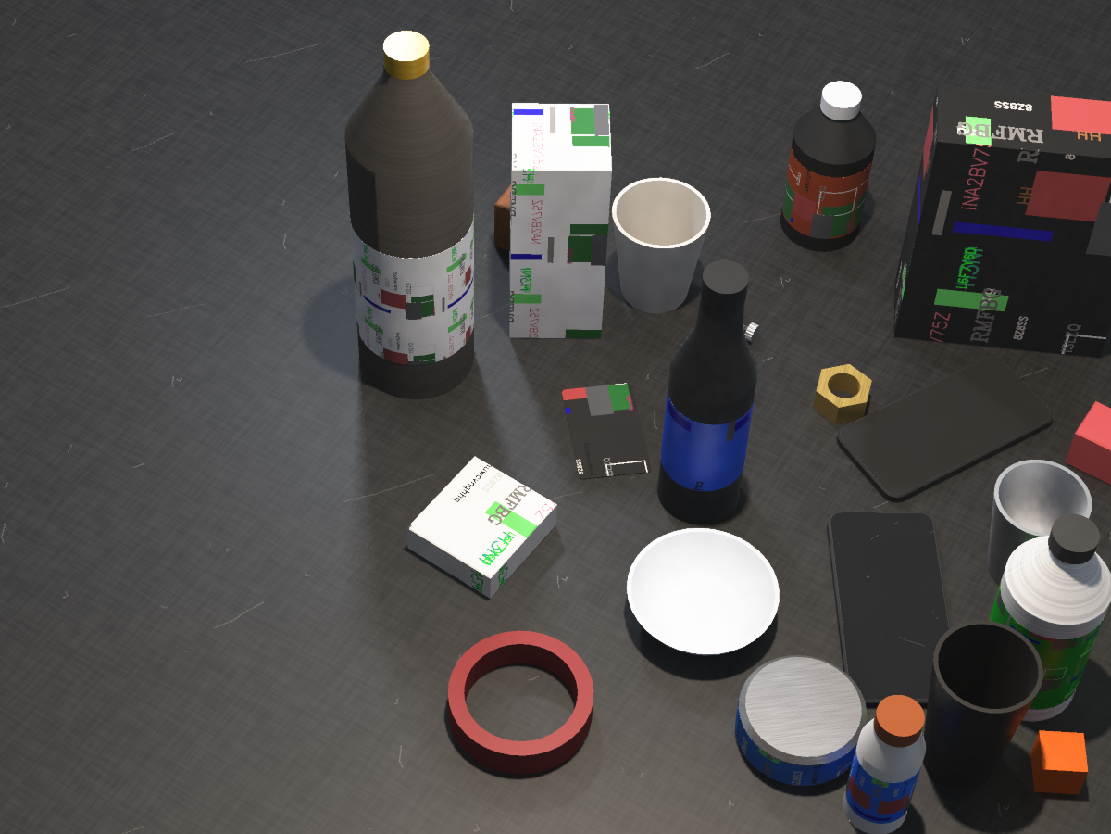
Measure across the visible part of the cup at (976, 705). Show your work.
Physical span ≈ 6.3 cm
Edge pixels: (930, 679), (1016, 728)
Apparent span = √((1016 − 930)² + (728 − 679)²) = 99 px
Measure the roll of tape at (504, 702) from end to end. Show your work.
Physical span ≈ 9.6 cm
Edge pixels: (448, 702), (592, 702)
Apparent span = 592 − 448 = 144 px
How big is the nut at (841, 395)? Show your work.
Physical span ≈ 4.8 cm
Edge pixels: (835, 424), (849, 364)
Apparent span = √((849 − 835)² + (424 − 364)²) = 62 px
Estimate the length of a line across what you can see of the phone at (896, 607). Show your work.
Physical span ≈ 7.8 cm
Edge pixels: (837, 614), (946, 602)
Apparent span = √((946 − 837)² + (614 − 602)²) = 110 px
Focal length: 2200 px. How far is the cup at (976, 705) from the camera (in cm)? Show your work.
Distance = focal length × physical span ÷ apparent span = 2200 × 6.3 ÷ 99 = 140.0 cm
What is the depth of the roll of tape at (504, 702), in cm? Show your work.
Distance = focal length × physical span ÷ apparent span = 2200 × 9.6 ÷ 144 = 146.7 cm
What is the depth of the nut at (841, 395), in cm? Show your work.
Distance = focal length × physical span ÷ apparent span = 2200 × 4.8 ÷ 62 = 170.3 cm
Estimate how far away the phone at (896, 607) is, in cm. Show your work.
Distance = focal length × physical span ÷ apparent span = 2200 × 7.8 ÷ 110 = 156.0 cm
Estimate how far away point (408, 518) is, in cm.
158.6
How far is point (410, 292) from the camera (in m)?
1.56
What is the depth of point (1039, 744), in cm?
145.1
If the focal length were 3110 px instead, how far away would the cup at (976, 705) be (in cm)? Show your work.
Distance = focal length × physical span ÷ apparent span = 3110 × 6.3 ÷ 99 = 197.9 cm
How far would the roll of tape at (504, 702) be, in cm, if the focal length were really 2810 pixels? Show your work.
Distance = focal length × physical span ÷ apparent span = 2810 × 9.6 ÷ 144 = 187.3 cm
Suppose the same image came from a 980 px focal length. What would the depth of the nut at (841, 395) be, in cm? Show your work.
Distance = focal length × physical span ÷ apparent span = 980 × 4.8 ÷ 62 = 75.9 cm
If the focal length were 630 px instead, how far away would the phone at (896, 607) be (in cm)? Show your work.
Distance = focal length × physical span ÷ apparent span = 630 × 7.8 ÷ 110 = 44.7 cm
